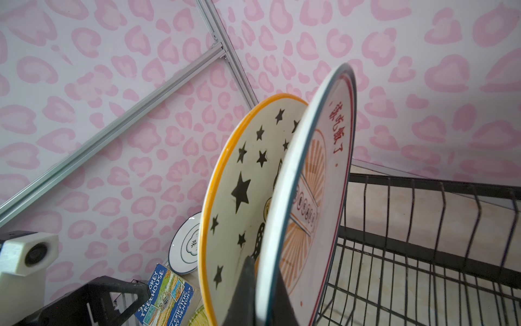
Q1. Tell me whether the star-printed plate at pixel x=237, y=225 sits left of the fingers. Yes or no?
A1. yes

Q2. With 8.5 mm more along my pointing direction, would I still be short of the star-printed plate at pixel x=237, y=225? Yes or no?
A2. yes

